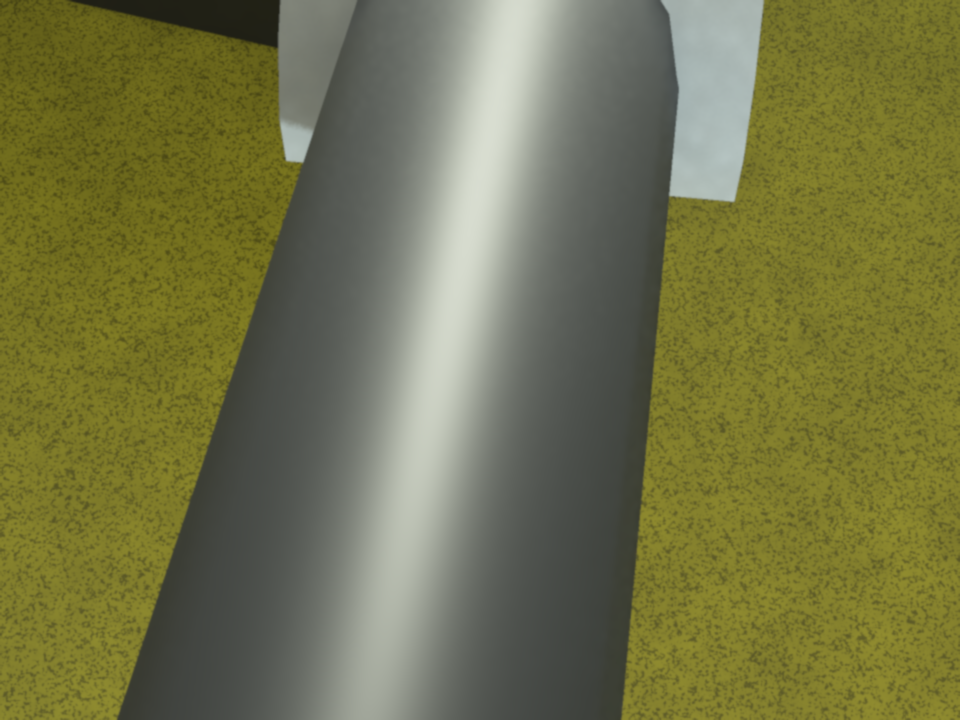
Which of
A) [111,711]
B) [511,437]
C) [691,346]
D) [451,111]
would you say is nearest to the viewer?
[511,437]

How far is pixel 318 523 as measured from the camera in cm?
28.5

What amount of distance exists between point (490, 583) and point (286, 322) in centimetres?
6.2

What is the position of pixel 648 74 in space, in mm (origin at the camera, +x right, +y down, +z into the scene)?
(27, -46, 405)

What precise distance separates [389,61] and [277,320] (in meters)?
0.067

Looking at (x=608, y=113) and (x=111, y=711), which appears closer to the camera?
(x=608, y=113)

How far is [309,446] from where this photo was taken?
0.985 ft

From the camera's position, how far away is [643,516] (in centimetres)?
182.0

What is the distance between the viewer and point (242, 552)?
0.287m

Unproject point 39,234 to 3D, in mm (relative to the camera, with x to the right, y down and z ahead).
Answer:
(-343, -98, 1955)

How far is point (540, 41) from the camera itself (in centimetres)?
38.5

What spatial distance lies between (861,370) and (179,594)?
5.379ft

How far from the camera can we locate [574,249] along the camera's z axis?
13.58 inches

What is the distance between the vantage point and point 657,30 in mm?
419

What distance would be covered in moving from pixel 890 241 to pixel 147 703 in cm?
173.7

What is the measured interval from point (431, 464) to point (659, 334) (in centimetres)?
162.5

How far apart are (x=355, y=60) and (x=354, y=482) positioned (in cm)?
12.4

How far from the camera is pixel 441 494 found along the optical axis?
0.290 meters

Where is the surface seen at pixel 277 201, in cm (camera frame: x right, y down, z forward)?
(-16.0, -12.5, 197.9)

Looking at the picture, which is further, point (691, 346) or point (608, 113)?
point (691, 346)

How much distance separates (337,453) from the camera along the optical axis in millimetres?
296

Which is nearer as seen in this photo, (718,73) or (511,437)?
(511,437)

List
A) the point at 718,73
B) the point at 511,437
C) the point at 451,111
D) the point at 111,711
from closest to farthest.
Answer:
the point at 511,437, the point at 451,111, the point at 718,73, the point at 111,711
